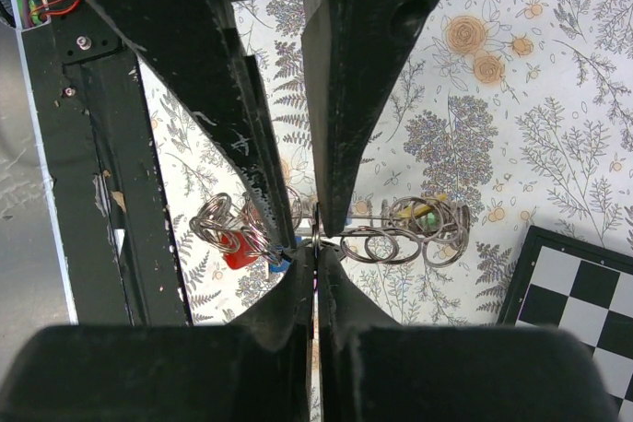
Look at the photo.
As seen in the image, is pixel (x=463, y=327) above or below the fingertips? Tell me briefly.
Pixel (x=463, y=327) appears below the fingertips in the image.

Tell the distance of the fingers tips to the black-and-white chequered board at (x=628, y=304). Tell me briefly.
Around 13.8 inches, I'd say.

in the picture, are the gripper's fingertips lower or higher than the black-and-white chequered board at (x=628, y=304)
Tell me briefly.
In the picture, the gripper's fingertips appear higher than the black-and-white chequered board at (x=628, y=304).

